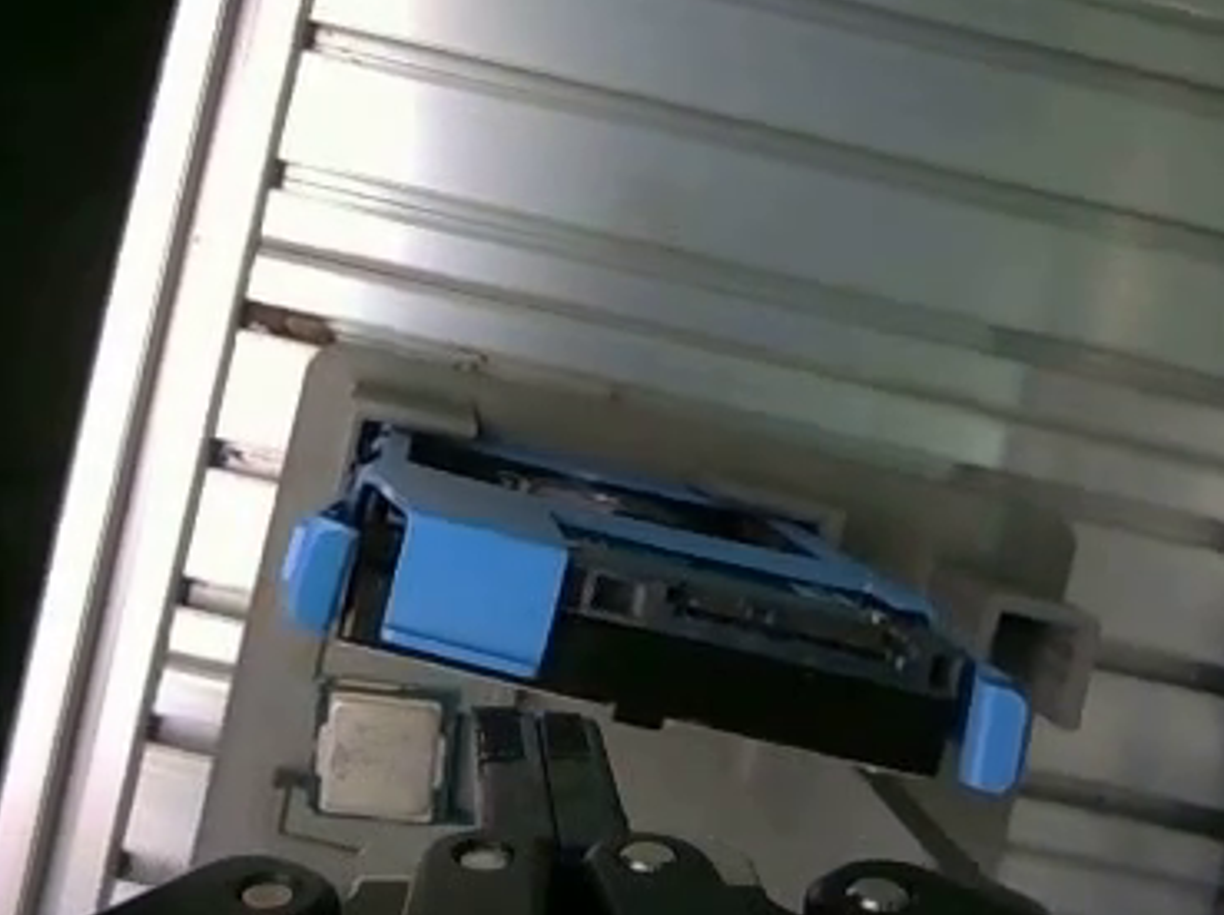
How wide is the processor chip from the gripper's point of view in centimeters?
3 centimeters
